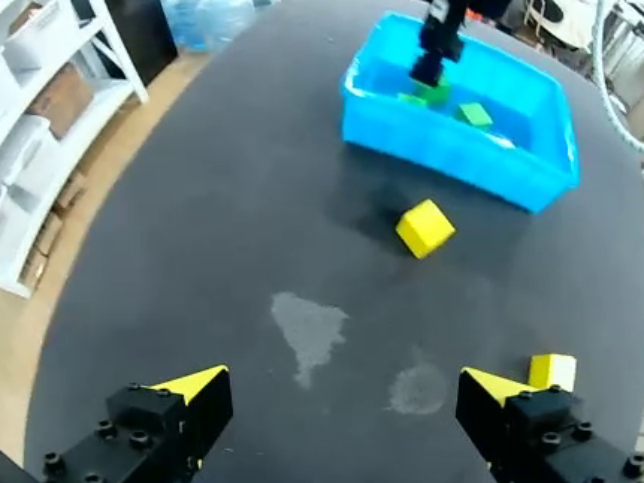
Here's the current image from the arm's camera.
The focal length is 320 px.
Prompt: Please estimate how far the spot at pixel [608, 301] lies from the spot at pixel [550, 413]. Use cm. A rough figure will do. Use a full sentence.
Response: The 3D distance between the spot at pixel [608, 301] and the spot at pixel [550, 413] comes to 33 cm.

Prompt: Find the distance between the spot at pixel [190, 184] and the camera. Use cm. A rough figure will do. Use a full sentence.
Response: From the viewpoint of this photo, the spot at pixel [190, 184] is 29 cm away.

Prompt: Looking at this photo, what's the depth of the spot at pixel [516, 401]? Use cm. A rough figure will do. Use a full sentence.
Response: The distance from the camera to the spot at pixel [516, 401] is 7 cm.

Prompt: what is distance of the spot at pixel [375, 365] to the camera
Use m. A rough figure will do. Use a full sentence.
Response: Seen from the camera, the spot at pixel [375, 365] lies at a depth of 0.23 m.

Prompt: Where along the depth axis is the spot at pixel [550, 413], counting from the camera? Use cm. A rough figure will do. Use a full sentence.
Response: Seen from the camera, the spot at pixel [550, 413] lies at a depth of 5 cm.

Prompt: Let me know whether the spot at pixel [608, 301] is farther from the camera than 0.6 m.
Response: no

